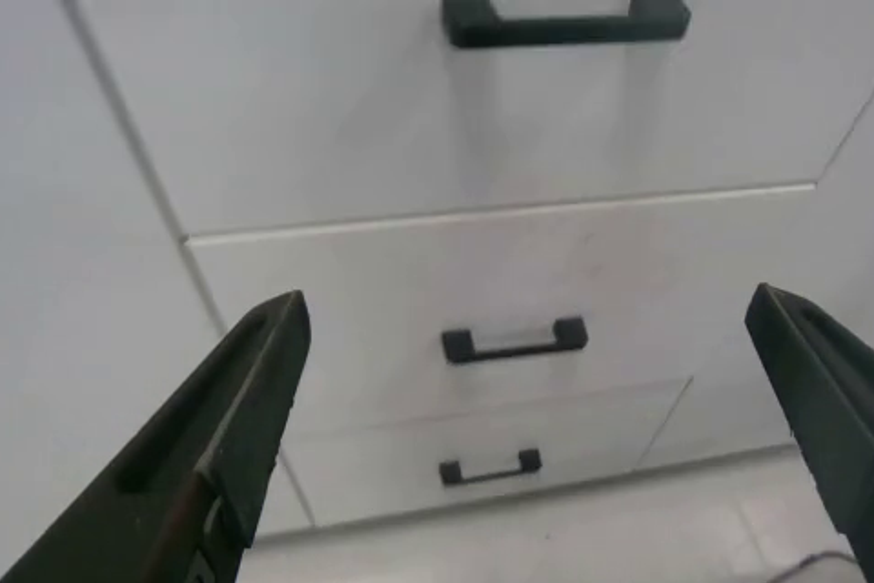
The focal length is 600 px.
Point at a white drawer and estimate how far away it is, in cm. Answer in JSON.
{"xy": [317, 115], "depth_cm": 27.7}
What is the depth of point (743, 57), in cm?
30.1
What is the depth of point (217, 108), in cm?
26.3
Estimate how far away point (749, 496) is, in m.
0.848
